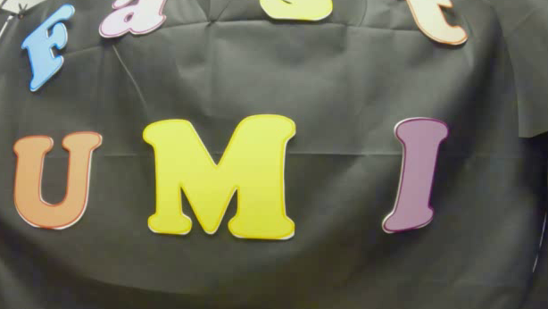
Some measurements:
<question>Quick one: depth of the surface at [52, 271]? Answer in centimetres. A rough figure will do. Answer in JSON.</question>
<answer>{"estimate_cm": 57}</answer>
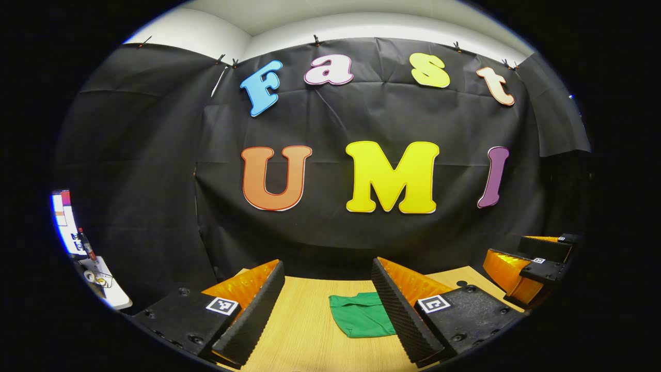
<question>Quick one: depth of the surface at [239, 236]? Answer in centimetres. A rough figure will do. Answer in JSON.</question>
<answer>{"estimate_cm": 61}</answer>
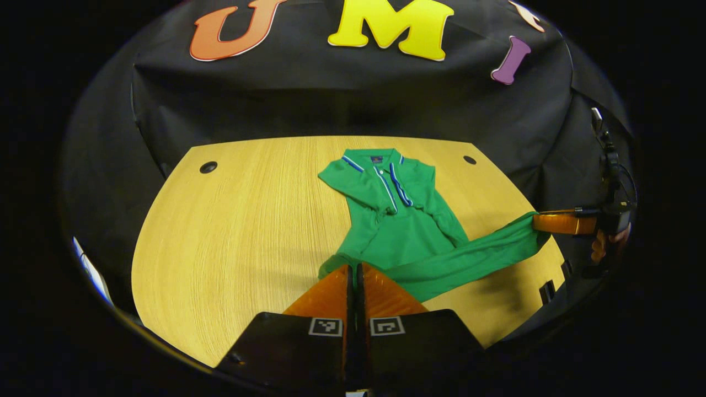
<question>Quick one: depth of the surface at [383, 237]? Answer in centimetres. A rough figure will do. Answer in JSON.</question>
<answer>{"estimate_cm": 24}</answer>
